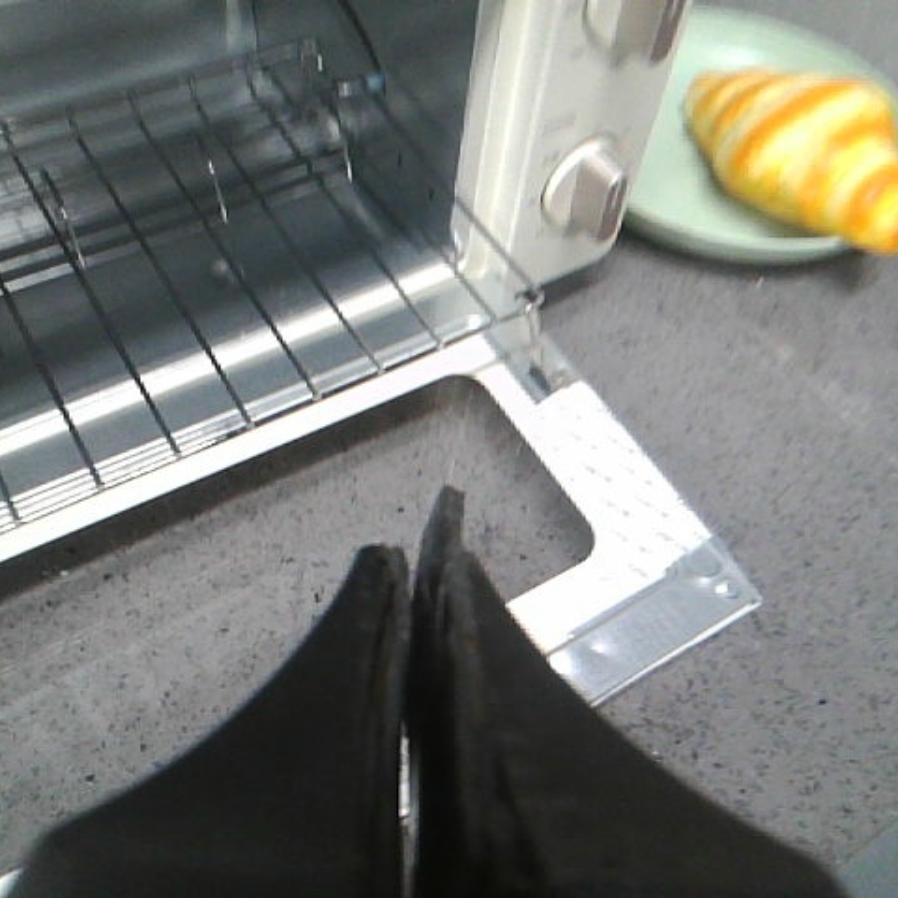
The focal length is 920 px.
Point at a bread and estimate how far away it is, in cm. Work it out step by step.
Position in the image: (803, 152)
Opposite edges: (794, 227), (812, 75)
Apparent span = sqrt((812 - 794)^2 + (227 - 75)^2) = 153 px
Real span: about 7.0 cm
Depth = focal length * real span / apparent span = 920 * 7.0 / 153 = 42.1 cm
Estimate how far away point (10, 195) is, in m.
0.403
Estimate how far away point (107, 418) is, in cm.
31.7
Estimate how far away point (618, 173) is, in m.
0.335
